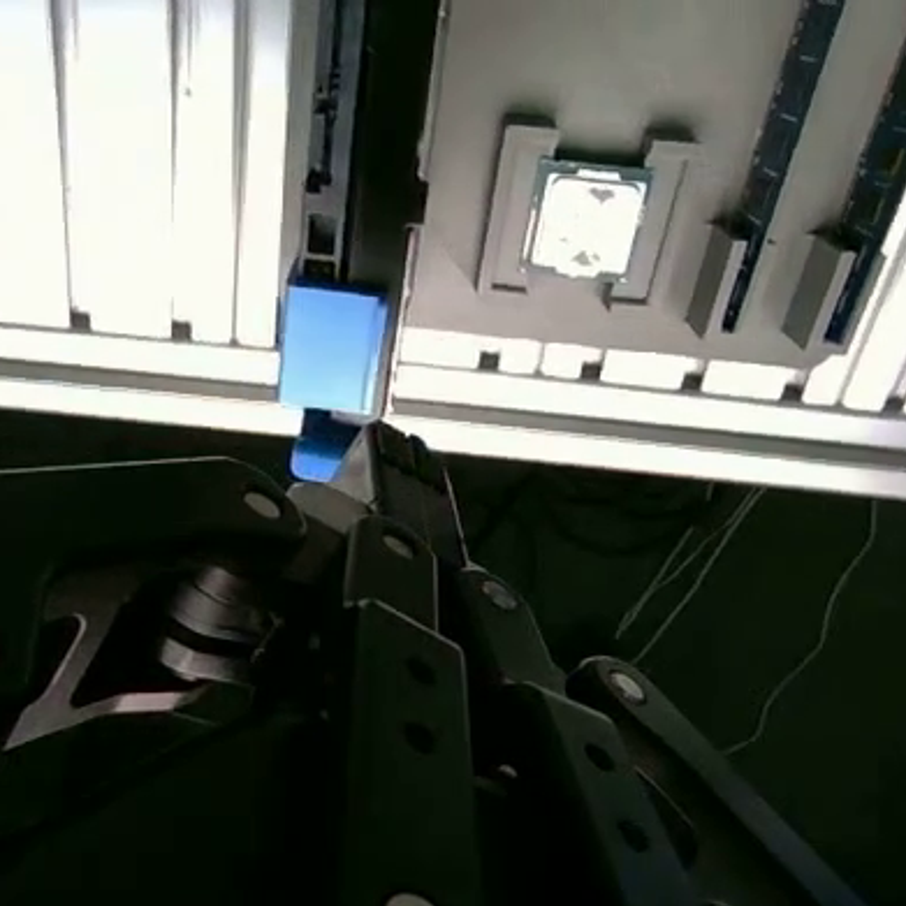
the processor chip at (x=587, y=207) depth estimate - 30.6 centimetres
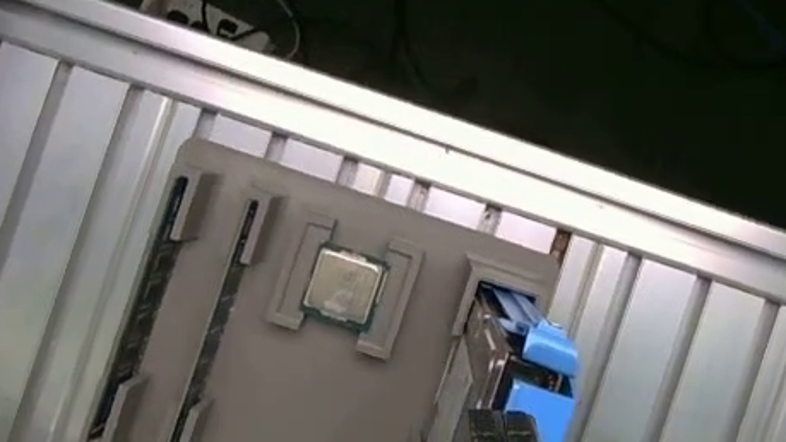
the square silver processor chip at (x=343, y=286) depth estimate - 34.0 centimetres
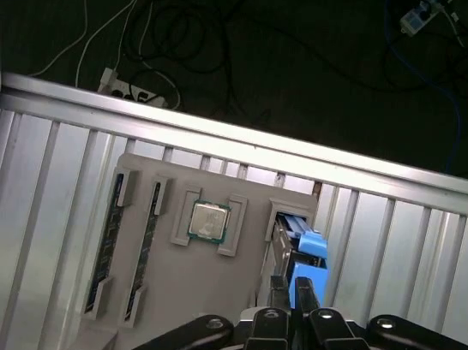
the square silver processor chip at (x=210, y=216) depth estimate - 33.2 centimetres
